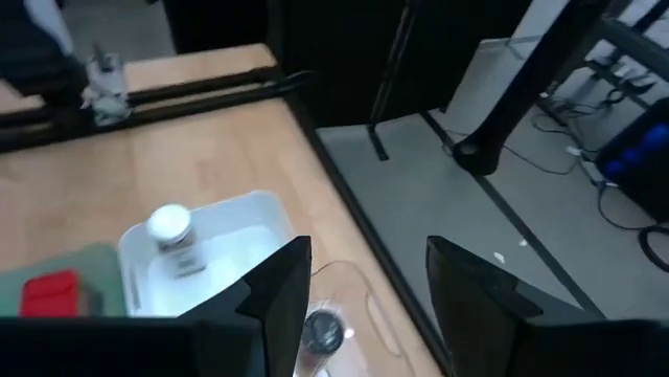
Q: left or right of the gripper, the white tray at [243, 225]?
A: To line up with the white tray at [243, 225], the gripper must shift left.
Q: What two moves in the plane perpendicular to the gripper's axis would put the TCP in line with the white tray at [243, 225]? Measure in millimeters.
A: Aligning the claw with the white tray at [243, 225] in the gripper's own frame takes 153 millimeters left and 174 millimeters down.
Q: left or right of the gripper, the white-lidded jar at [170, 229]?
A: To line up with the white-lidded jar at [170, 229], the gripper must shift left.
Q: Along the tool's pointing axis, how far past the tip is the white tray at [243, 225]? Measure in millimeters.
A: In the gripper's forward direction, the gap from the tips to the white tray at [243, 225] measures 364 millimeters.
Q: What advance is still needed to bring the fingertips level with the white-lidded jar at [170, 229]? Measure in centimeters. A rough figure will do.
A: The approach depth from the fingertips to the white-lidded jar at [170, 229] is about 25 centimeters.
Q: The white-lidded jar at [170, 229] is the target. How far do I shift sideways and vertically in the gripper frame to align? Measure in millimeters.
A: In the gripper's own frame, pointing the fingers straight at the white-lidded jar at [170, 229] calls for a shift of 201 millimeters left and 123 millimeters down.
